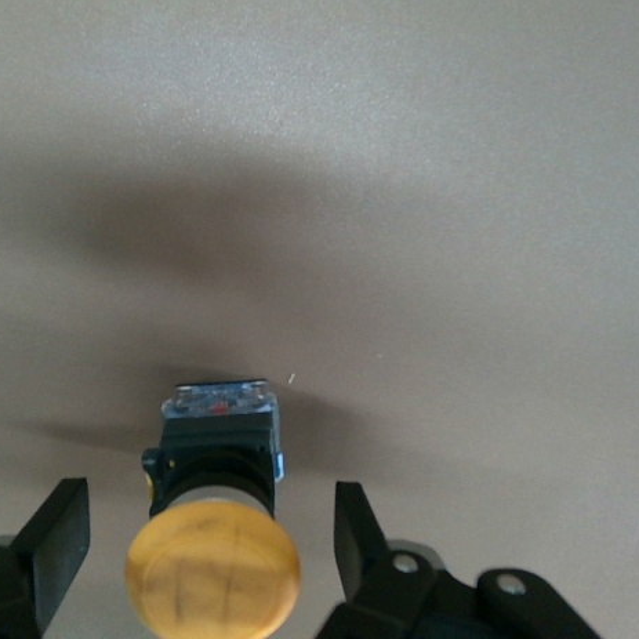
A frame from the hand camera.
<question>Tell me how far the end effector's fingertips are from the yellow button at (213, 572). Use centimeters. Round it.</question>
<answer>approx. 5 cm</answer>
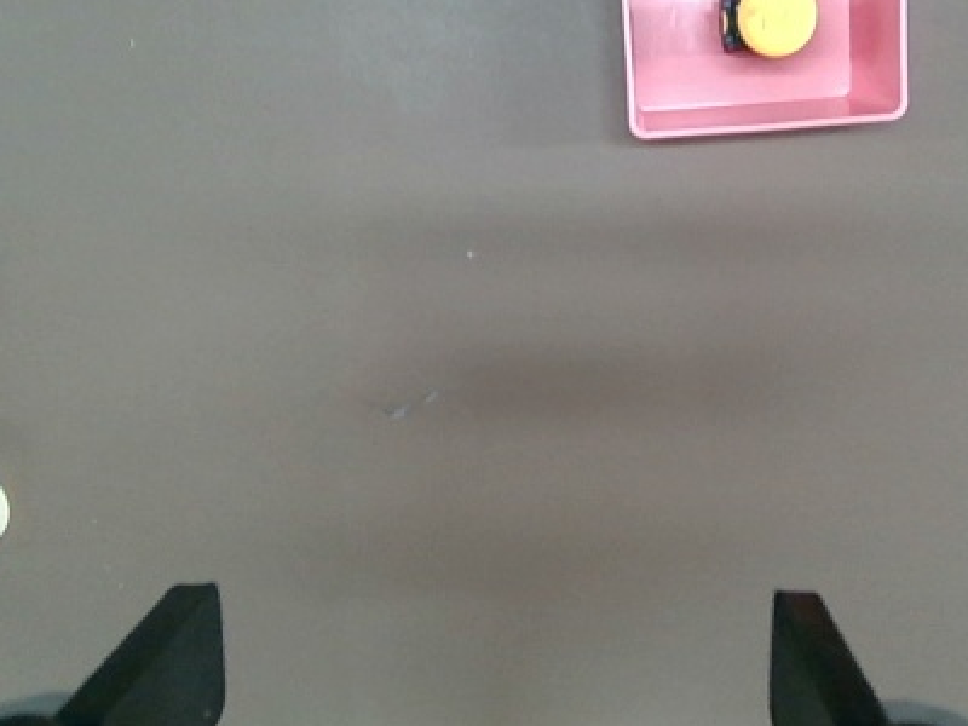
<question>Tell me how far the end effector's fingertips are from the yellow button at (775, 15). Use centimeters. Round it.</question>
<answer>approx. 37 cm</answer>
